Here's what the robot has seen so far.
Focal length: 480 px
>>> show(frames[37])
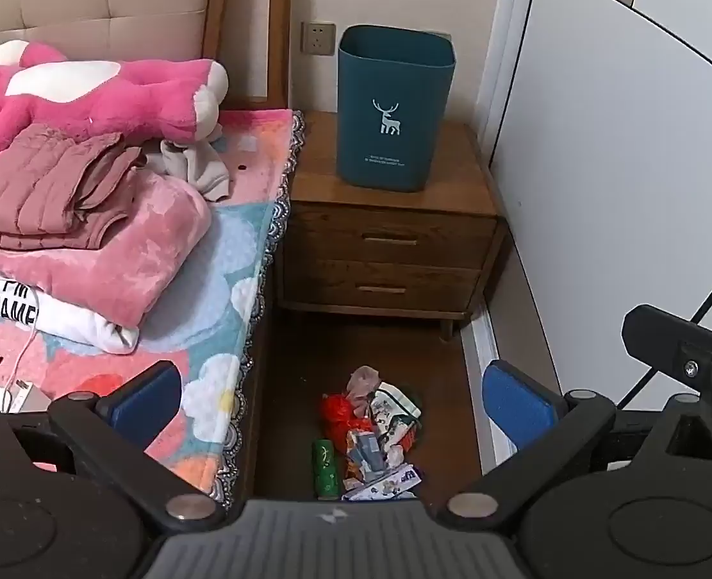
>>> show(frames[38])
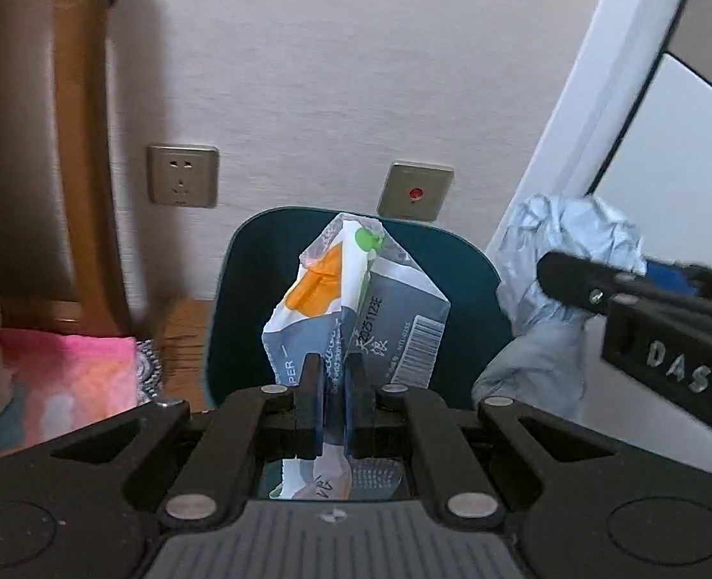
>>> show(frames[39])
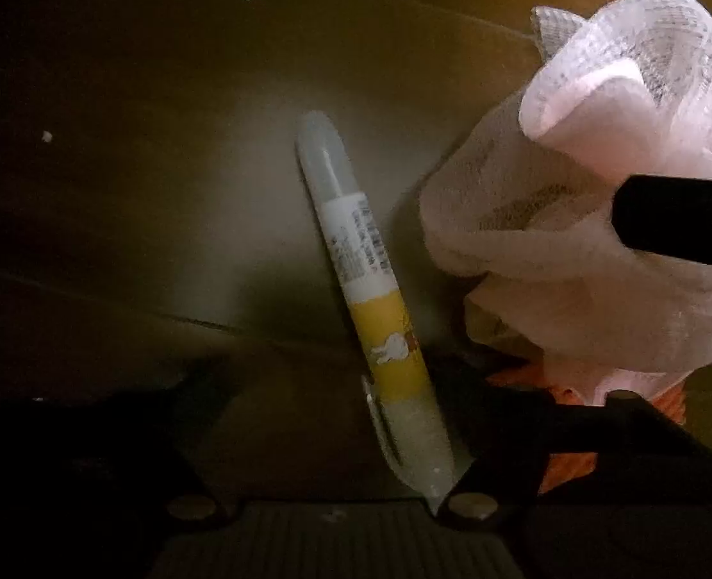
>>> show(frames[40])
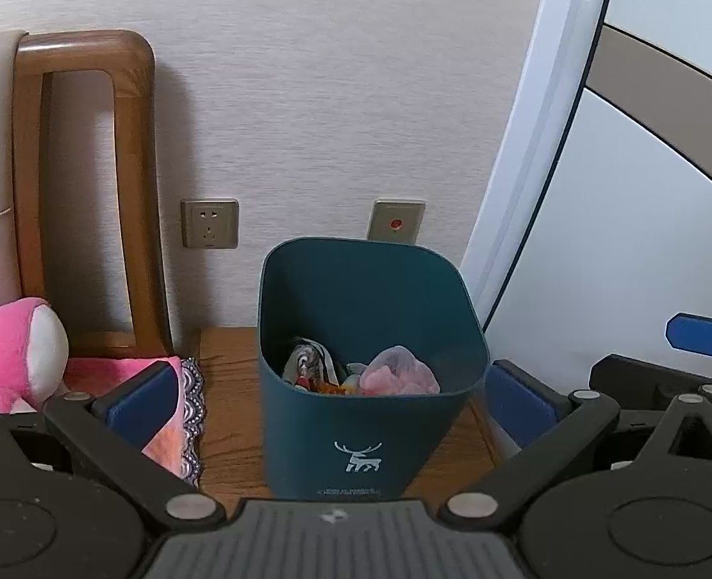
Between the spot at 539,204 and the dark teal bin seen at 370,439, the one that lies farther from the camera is the spot at 539,204.
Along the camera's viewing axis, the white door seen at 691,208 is 39.5 centimeters out.
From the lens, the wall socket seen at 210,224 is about 63.5 centimeters away.
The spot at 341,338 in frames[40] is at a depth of 58.4 centimeters.
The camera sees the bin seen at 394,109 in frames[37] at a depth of 80.7 centimeters.
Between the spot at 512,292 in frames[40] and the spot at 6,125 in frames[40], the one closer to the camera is the spot at 6,125 in frames[40].
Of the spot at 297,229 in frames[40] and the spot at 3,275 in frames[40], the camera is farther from the spot at 297,229 in frames[40].
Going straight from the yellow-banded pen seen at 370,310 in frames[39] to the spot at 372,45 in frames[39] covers 10.4 centimeters.
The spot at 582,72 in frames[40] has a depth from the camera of 54.0 centimeters.
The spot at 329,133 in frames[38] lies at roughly 47.2 centimeters from the camera.
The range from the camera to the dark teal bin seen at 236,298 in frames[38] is 34.8 centimeters.
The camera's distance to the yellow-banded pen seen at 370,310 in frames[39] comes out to 15.8 centimeters.
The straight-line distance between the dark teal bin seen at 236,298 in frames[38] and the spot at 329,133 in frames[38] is 21.7 centimeters.
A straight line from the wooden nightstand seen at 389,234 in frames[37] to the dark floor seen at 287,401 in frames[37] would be 48.6 centimeters long.
